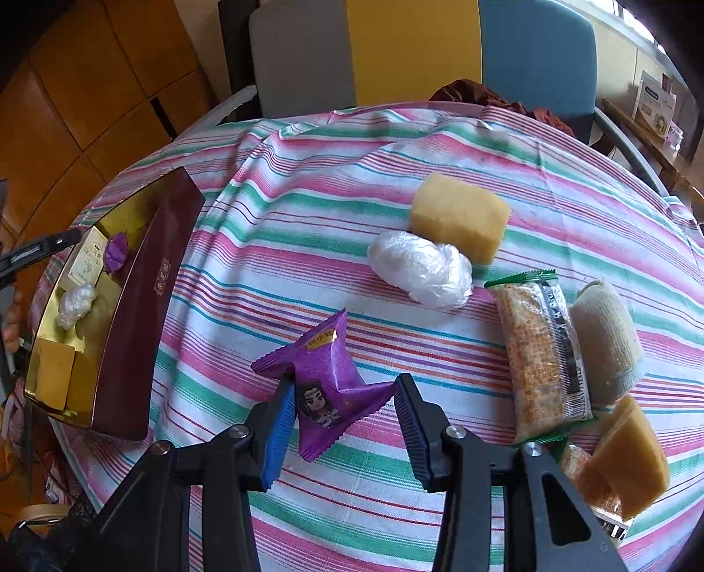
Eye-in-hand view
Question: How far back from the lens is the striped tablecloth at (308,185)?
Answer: Depth: 23.6 cm.

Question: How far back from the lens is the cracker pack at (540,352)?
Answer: Depth: 12.0 cm.

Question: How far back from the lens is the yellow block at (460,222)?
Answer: Depth: 15.6 cm.

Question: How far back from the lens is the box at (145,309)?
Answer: Depth: 17.2 cm.

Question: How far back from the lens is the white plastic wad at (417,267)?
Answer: Depth: 14.1 cm.

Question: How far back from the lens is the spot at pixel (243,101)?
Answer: Depth: 69.1 cm.

